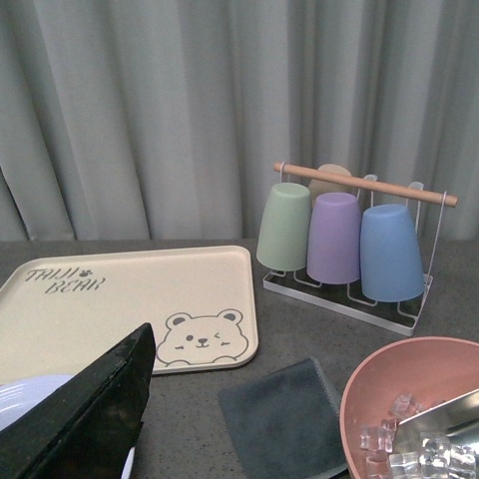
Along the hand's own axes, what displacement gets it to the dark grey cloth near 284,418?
left: 3mm, down: 291mm and forward: 188mm
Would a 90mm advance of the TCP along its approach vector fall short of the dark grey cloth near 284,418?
yes
